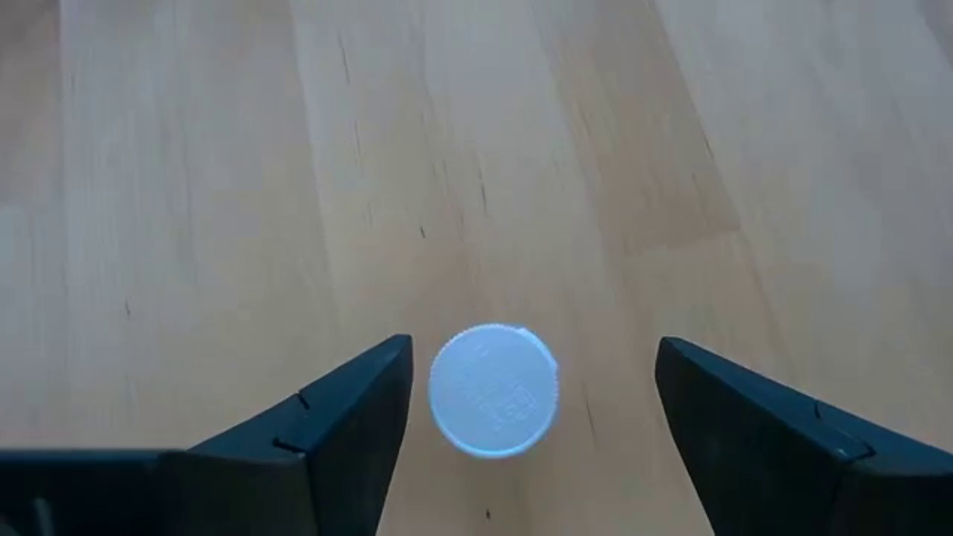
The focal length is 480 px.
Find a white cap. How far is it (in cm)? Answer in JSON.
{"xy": [495, 380], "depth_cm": 9.2}
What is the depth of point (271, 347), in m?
0.159
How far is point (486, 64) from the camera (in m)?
0.181
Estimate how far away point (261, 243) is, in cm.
16.7
